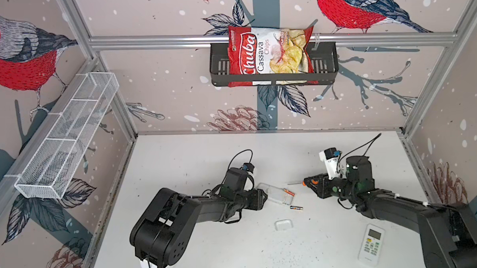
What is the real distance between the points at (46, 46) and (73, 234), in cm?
55.3
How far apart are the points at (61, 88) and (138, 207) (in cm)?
44.9
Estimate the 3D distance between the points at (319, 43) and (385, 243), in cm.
67.0
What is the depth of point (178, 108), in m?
1.188
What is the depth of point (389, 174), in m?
1.092
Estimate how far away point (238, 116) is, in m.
1.229
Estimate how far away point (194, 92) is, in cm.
113.6
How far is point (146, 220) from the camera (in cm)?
55.2
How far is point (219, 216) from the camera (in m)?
0.728
